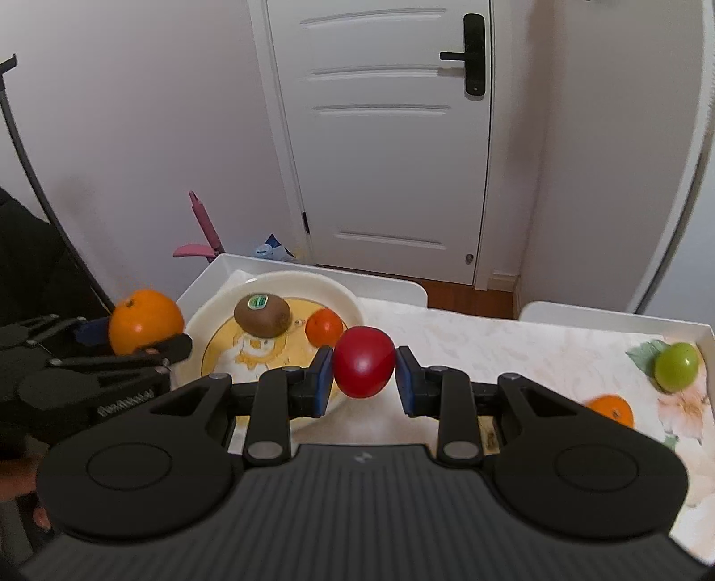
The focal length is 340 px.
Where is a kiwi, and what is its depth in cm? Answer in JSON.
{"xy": [262, 315], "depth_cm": 32.0}
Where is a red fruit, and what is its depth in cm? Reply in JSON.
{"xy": [364, 361], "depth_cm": 12.8}
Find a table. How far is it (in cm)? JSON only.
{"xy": [492, 349], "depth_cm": 30.7}
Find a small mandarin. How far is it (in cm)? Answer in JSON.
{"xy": [324, 327], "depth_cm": 30.9}
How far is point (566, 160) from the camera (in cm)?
67.9
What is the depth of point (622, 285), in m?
0.369
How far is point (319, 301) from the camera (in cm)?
36.6
